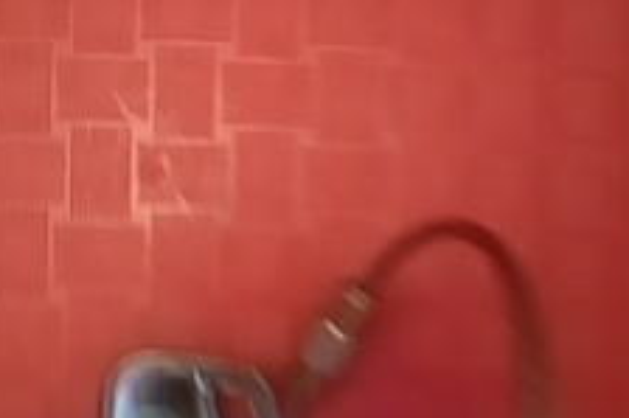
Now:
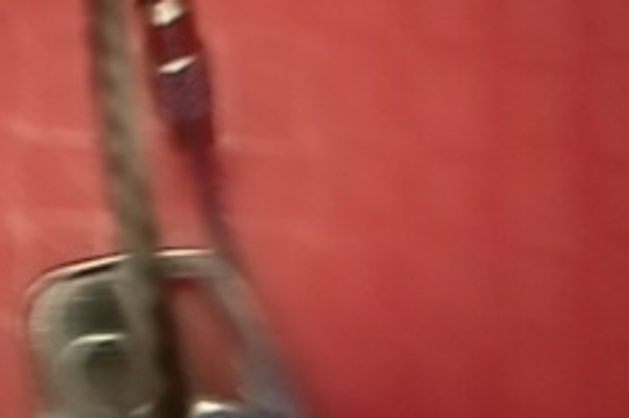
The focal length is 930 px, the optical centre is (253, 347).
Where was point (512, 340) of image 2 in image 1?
[478, 391]
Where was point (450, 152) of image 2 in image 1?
[428, 231]
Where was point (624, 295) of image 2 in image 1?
[577, 351]
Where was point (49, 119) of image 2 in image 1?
[85, 208]
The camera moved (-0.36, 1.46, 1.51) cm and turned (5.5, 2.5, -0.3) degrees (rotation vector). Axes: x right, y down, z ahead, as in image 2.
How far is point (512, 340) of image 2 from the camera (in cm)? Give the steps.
Same point in image 1: (478, 391)
Lens distortion: small
Corrected for the turn = (478, 391) rotated by (-5.5, -2.5, 0.3) degrees = (437, 481)
Shift in y = 481 − 340 = 141 px
Pixels from centre = 481 − 347 = 134 px
Depth = (focal length × move down − pixels from centre × move ahead) / shift = (930 × 1.46 − 134 × 1.51) / 141 = (1357.8 − 202.34) / 141 = 1155.46 / 141 = 8.2 cm
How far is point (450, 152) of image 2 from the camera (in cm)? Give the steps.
Same point in image 1: (428, 231)
Lens distortion: small
Corrected for the turn = (428, 231) rotated by (-5.5, -2.5, 0.3) degrees = (386, 322)
Shift in y = 322 − 152 = 170 px
Pixels from centre = 322 − 347 = -25 px
Depth = (focal length × move down − pixels from centre × move ahead) / shift = (930 × 1.46 − (-25) × 1.51) / 170 = (1357.8 − (-37.75)) / 170 = 1395.55 / 170 = 8.2 cm
